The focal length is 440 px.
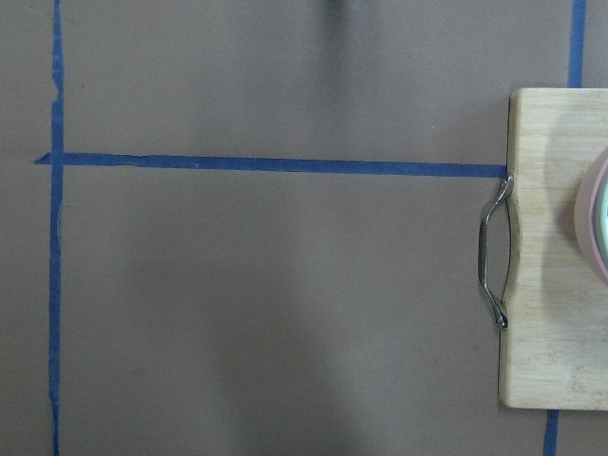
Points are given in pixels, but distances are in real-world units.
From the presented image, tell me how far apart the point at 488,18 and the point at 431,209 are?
0.496ft

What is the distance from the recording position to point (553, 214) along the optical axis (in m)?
0.322

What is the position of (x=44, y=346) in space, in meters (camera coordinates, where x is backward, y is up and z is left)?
(-0.361, -0.099, 0.215)

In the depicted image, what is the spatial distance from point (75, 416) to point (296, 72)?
0.333 metres

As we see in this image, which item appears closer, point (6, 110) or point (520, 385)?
point (520, 385)

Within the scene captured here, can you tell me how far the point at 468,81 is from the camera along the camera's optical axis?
1.104 feet

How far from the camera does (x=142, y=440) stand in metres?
0.361

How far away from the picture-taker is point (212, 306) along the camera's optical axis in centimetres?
35.3

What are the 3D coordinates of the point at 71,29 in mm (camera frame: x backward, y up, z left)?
(-348, 156, 185)

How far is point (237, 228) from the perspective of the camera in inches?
13.77

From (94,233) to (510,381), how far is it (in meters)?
0.345

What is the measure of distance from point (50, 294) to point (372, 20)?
337 mm

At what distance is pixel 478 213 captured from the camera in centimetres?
34.1

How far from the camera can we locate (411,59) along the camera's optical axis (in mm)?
338

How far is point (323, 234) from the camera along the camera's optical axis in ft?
1.138

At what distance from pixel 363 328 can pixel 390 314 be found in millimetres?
24

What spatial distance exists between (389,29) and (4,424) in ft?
1.473

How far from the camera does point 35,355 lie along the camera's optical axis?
36.2 cm

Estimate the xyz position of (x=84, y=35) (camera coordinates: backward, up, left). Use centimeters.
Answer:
(-34.7, 15.2, 17.5)
